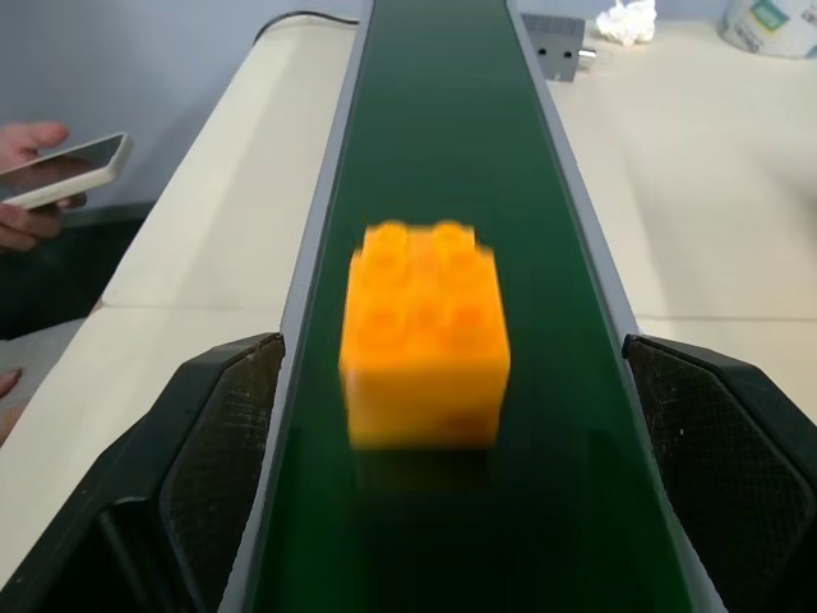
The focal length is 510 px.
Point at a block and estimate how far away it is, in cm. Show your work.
Position in the image: (424, 336)
Edges: (342, 336), (506, 334)
Size in the image = √((506 − 342)² + (336 − 334)²) = 164 px
Real size ≈ 3.0 cm
Depth = focal length × real size ÷ size in the image = 510 × 3.0 ÷ 164 = 9.3 cm
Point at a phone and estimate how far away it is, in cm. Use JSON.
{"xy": [63, 171], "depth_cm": 41.3}
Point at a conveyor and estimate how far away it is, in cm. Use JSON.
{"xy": [441, 114], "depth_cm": 20.0}
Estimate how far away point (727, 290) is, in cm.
24.1
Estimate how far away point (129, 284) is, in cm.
24.5
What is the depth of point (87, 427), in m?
0.190
